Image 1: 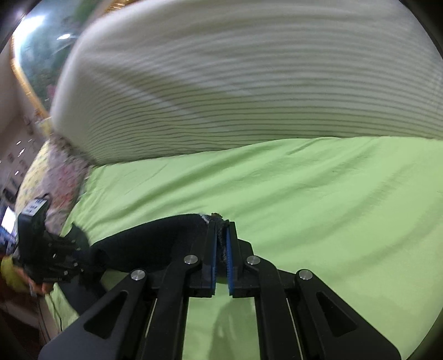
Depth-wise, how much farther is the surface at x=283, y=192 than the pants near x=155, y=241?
5.8 cm
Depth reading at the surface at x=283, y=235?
19.0 cm
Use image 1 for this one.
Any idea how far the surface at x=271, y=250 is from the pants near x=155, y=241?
13.3 cm
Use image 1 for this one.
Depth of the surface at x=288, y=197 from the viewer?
20.9 cm
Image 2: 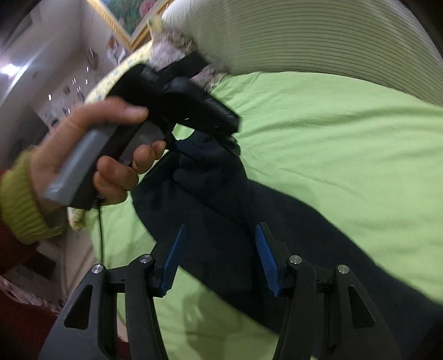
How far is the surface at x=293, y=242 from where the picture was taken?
15.2 cm
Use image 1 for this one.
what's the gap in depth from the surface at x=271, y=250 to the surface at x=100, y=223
14.5 cm
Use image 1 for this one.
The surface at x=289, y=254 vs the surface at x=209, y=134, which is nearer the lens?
The surface at x=289, y=254
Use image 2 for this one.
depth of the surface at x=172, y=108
10.1 cm
